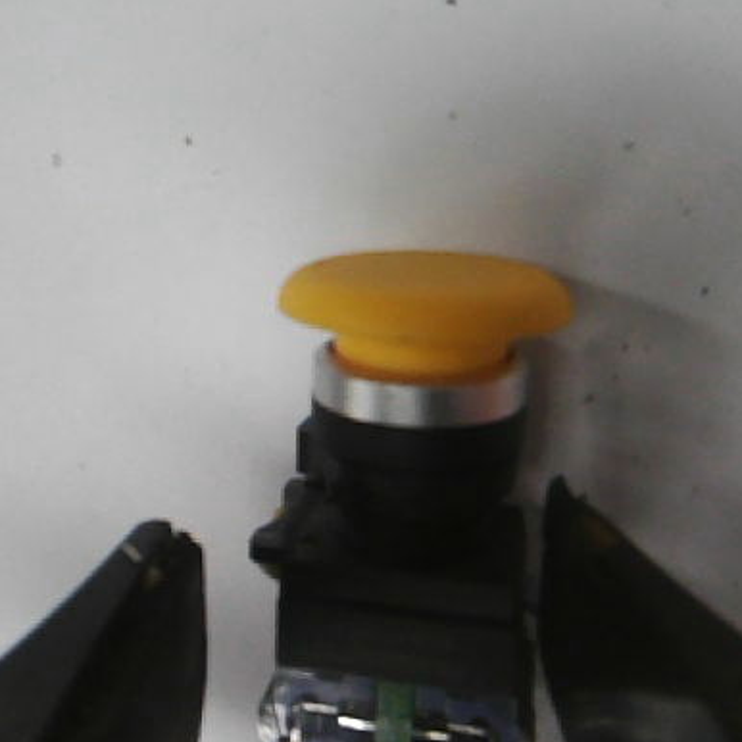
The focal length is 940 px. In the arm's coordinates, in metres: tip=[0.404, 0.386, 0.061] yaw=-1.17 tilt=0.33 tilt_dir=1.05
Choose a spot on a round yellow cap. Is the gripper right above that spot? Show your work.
Round yellow cap: pixel (416, 318)
Spot straight below the gripper: (371, 585)
Offset right in the image ≈ 0.008 m
Offset up in the image ≈ 0.034 m
Image right, in the arm's axes = (cos(yaw), sin(yaw)) = (cos(-1.17), sin(-1.17)) = (0.390, -0.921)
Image up, in the arm's axes = (-sin(yaw), cos(yaw)) = (0.921, 0.390)
Move = offset right × image right + offset up × image up = 0.008 × (0.390, -0.921) + 0.034 × (0.921, 0.390) = (0.034, 0.006) m
Target = tip + move = (0.404, 0.386) + (0.034, 0.006) = (0.438, 0.392) m
Length of the move = √(0.034² + 0.006²) = 0.035 m
Lined up (within 0.02 m)? 0.035 ≥ 0.02, so no
